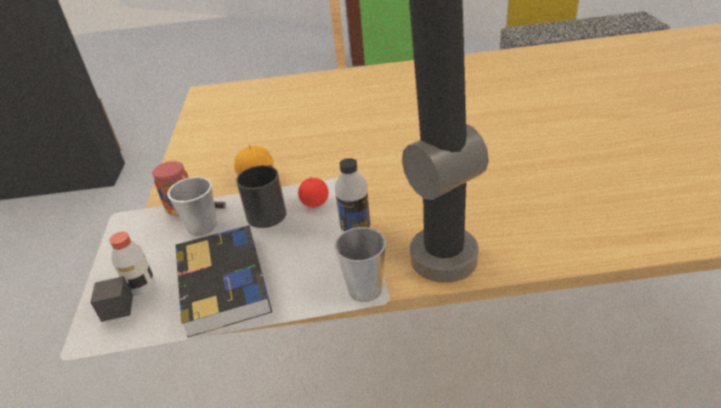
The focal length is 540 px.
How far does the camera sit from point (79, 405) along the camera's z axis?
1809mm

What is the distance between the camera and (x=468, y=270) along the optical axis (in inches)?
33.92

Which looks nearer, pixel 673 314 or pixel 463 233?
pixel 463 233

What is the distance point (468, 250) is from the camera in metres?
0.87

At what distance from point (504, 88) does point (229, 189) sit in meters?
0.75

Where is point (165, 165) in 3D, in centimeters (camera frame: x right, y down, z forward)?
(-37.8, -7.5, 105.0)

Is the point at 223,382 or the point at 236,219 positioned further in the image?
the point at 223,382

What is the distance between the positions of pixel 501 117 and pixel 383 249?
2.059 ft

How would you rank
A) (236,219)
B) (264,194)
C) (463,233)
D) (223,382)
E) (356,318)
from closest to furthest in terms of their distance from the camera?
(463,233), (264,194), (236,219), (223,382), (356,318)

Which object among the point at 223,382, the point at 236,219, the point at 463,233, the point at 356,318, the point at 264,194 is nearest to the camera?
the point at 463,233

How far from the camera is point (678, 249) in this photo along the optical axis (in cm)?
88.2

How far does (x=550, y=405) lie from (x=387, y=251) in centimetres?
104.9

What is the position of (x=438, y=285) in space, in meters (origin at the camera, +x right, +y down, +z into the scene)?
(0.124, 0.130, 0.864)

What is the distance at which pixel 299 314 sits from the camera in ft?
2.75

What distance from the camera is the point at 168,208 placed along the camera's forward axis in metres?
1.06

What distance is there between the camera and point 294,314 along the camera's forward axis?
83.9 centimetres

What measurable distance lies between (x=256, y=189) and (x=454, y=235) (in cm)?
36.3

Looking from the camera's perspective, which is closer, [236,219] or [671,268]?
[671,268]

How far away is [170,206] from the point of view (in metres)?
1.05

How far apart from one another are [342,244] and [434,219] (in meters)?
0.15

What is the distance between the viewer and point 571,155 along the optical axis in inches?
44.37

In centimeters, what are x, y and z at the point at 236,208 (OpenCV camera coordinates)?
(-24.6, 0.9, 107.7)

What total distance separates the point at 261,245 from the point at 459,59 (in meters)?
0.50
